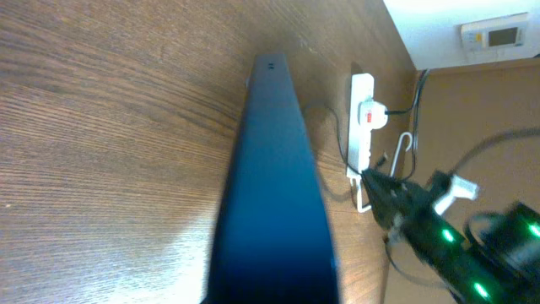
<question>Tell me the distance from the viewpoint to the surface at (353, 187). (in inches) Roughly is fine. Say it as you would aloud.</question>
<answer>twenty-three inches</answer>
<question>Tell me the distance from the viewpoint to the socket @ (361, 93). (in inches) Roughly is fine. Say it as you would aloud.</question>
<answer>twenty-one inches</answer>
<question>Tell me the distance from the viewpoint to the surface at (31, 37). (in inches) Roughly is fine. Say it as you would aloud.</question>
<answer>seven inches</answer>
